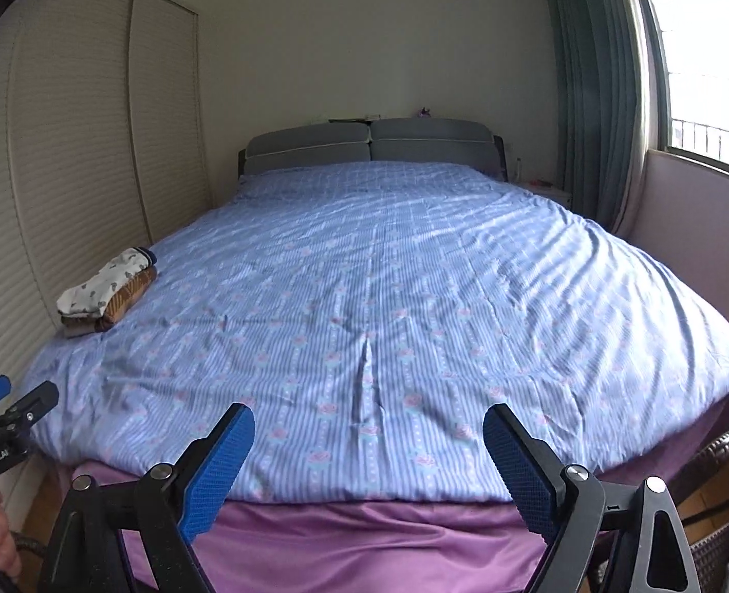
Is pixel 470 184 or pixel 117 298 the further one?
pixel 470 184

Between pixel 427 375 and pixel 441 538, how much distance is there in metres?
0.20

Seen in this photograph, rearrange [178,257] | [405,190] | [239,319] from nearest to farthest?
[239,319] → [178,257] → [405,190]

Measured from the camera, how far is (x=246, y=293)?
57.1 cm

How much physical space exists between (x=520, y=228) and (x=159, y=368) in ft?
3.00

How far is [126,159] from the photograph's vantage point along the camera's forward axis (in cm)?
134.3

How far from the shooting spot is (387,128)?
2.01 metres

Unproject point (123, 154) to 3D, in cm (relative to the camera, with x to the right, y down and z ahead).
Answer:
(-140.1, -85.5, 131.4)

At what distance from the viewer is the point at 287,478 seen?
0.24 meters

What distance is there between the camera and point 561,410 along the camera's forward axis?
0.995 ft

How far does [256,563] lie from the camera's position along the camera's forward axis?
0.18 m

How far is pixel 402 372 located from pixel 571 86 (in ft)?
8.34

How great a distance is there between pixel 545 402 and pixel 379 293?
0.32m

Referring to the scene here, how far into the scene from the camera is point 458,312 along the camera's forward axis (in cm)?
48.1

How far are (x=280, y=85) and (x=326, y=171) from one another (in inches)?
42.29

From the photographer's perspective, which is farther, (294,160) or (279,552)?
(294,160)

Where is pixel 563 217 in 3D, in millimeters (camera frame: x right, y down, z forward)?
(738, -306, 988)

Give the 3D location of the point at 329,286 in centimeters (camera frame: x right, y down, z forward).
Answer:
(-6.4, -1.8, 57.0)

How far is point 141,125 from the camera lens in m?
1.40

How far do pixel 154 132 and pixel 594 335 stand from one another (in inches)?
94.51

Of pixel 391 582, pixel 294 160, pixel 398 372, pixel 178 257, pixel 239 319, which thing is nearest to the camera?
pixel 391 582

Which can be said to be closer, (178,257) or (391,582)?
(391,582)

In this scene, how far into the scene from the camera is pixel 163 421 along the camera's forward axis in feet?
1.01
